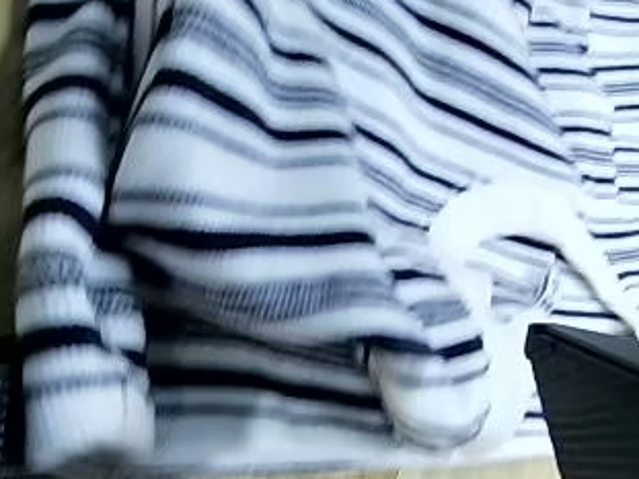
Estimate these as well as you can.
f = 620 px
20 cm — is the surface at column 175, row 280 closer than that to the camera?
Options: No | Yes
Yes
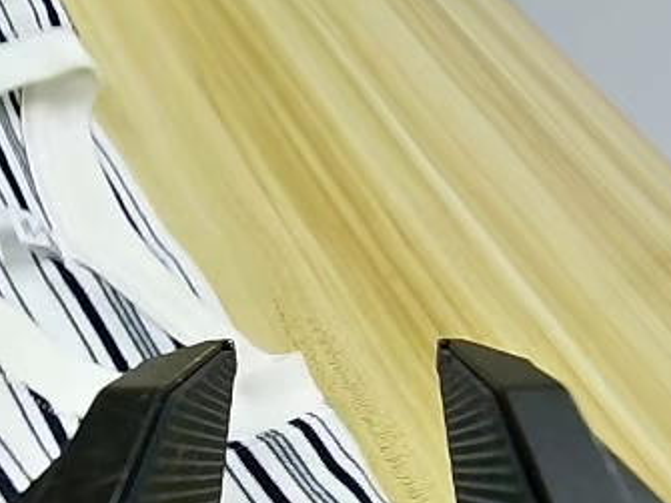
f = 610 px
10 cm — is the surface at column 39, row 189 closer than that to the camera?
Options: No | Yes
No
